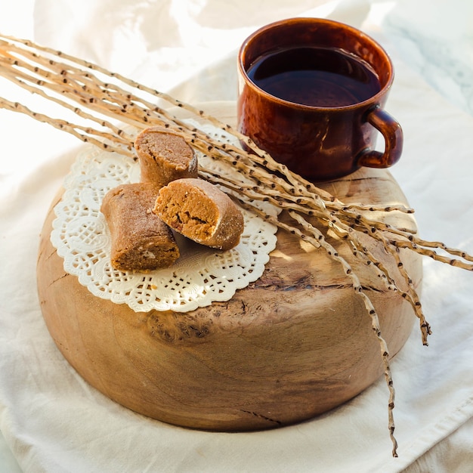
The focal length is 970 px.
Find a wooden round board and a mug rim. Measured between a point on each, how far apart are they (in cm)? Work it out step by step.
Wooden round board: at (245, 332), depth ≈ 48.3 cm
Mug rim: at (320, 21), depth ≈ 55.7 cm
Offset across the image ≈ 17.7 cm
Depth offset = 55.7 − 48.3 = 7.4 cm
Distance = √(offset across the image² + depth offset²) = √(17.7² + 7.4²) = 19.2 cm
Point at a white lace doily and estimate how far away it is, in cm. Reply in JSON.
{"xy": [164, 283], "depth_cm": 49.3}
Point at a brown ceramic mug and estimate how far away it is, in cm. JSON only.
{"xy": [317, 97], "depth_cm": 55.1}
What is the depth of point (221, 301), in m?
0.489
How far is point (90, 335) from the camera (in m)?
0.499
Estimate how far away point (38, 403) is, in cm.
51.8
